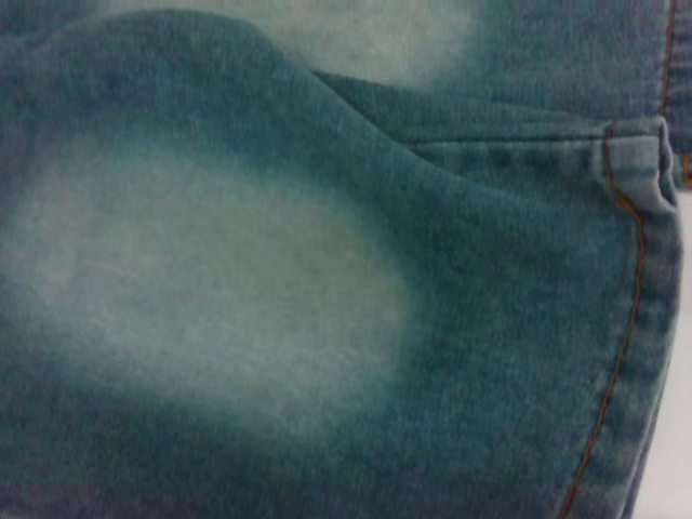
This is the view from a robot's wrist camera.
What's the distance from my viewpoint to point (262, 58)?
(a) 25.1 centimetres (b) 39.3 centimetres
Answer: (a) 25.1 centimetres
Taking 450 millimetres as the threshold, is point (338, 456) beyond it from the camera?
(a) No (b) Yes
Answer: (a) No
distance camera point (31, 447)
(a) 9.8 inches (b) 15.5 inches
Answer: (a) 9.8 inches
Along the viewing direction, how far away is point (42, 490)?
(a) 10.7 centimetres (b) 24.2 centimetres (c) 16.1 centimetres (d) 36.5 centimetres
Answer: (b) 24.2 centimetres
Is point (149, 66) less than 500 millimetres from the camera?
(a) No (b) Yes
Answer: (b) Yes
